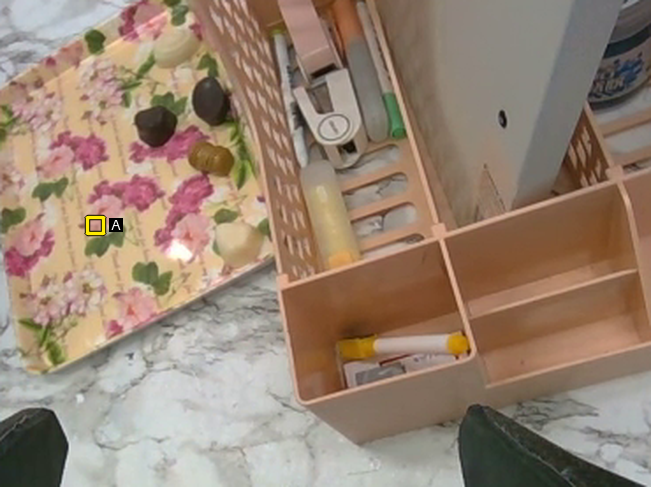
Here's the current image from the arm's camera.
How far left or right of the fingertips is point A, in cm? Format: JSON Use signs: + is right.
{"right_cm": -13.6}

